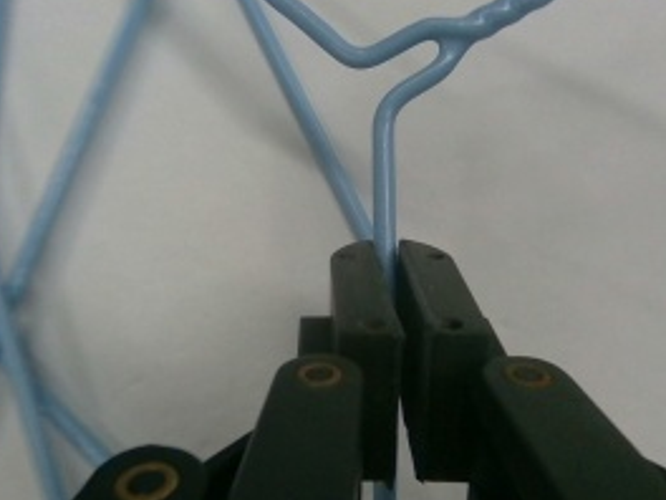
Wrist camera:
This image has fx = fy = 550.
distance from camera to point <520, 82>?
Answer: Approximately 156 mm.
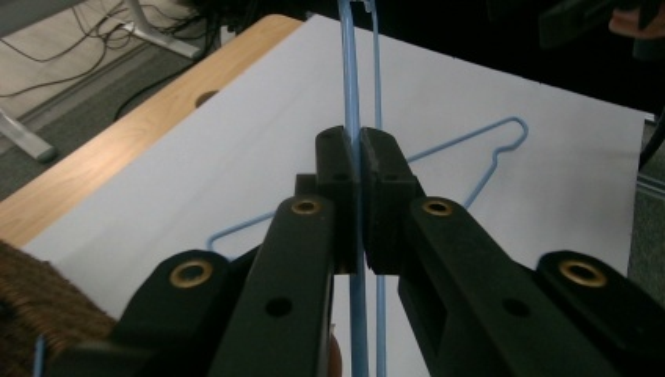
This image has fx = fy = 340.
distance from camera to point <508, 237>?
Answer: Approximately 329 mm.
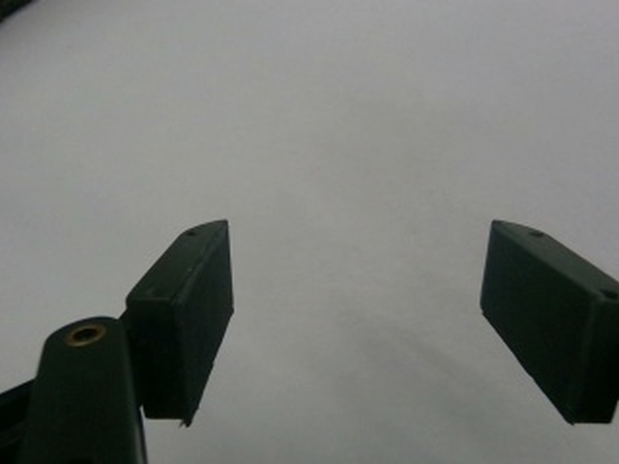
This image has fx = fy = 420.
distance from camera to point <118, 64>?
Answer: Approximately 245 mm.
